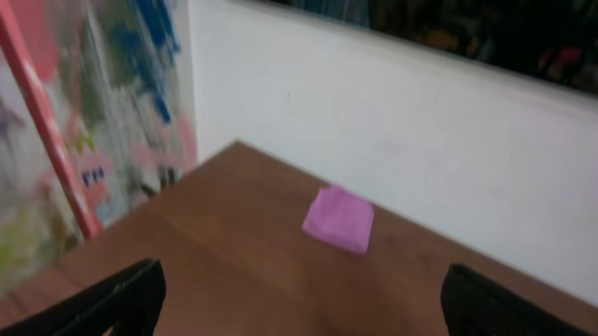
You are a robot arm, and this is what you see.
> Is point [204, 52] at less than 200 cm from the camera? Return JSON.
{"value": true}
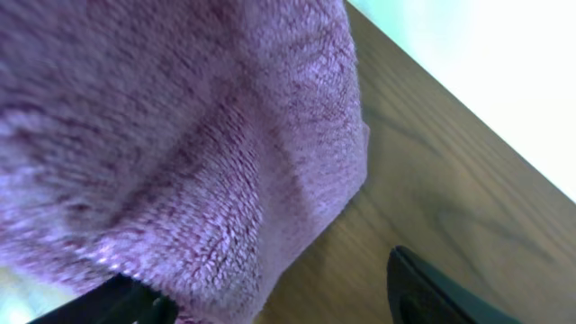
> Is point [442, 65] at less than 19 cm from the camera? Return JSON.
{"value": false}
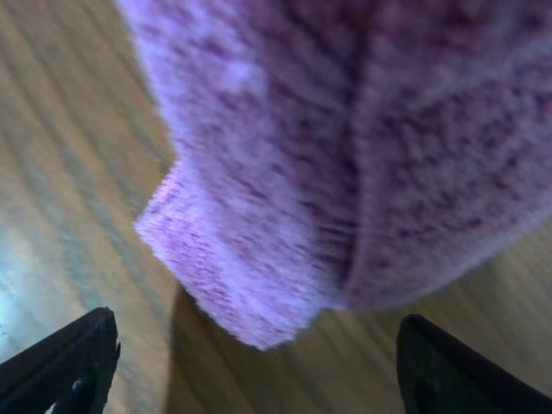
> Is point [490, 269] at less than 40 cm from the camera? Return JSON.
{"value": true}
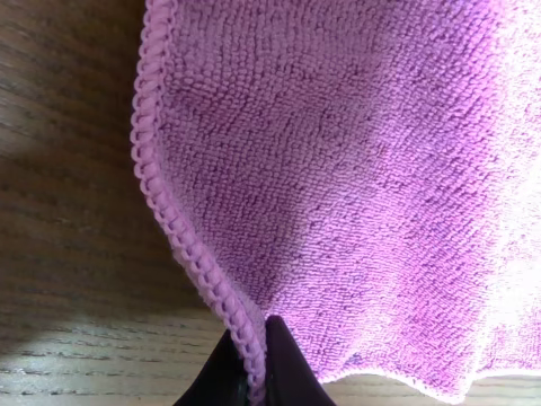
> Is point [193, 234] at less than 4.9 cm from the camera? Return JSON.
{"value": false}
